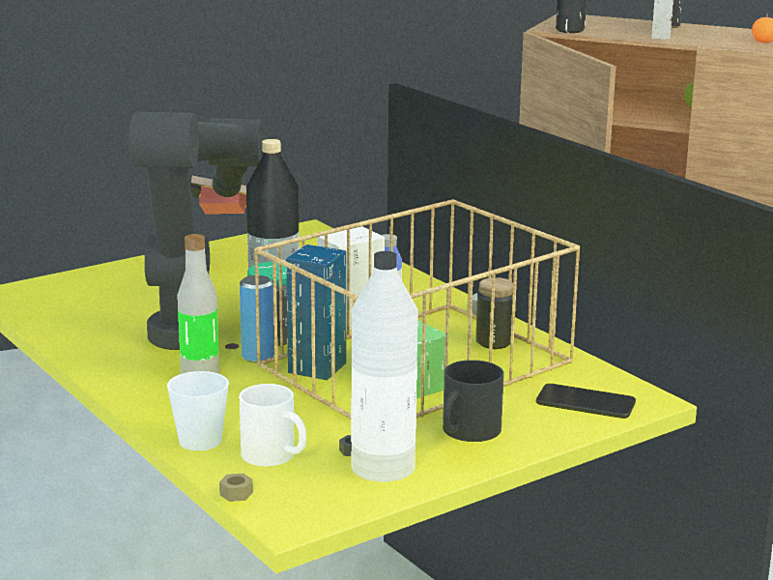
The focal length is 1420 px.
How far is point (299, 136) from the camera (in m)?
4.533
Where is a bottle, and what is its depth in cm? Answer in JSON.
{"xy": [384, 375], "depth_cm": 187.1}
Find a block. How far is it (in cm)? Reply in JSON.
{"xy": [221, 202], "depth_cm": 273.1}
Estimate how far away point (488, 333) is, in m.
2.335
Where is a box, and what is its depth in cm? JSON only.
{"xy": [328, 271], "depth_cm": 216.5}
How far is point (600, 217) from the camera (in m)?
2.531
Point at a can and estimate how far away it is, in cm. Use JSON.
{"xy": [250, 318], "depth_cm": 225.7}
